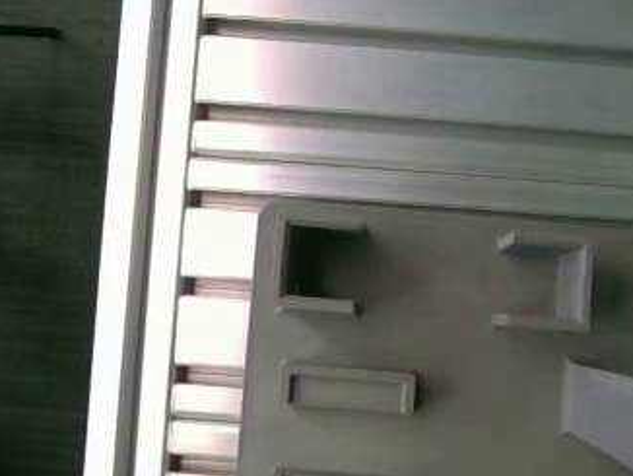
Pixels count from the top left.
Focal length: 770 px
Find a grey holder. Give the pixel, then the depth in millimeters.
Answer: [437, 372], 335 millimetres
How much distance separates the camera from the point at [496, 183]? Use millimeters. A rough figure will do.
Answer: 348 millimetres
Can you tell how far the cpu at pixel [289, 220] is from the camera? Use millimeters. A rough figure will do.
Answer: No cpu in view, so I can't say.
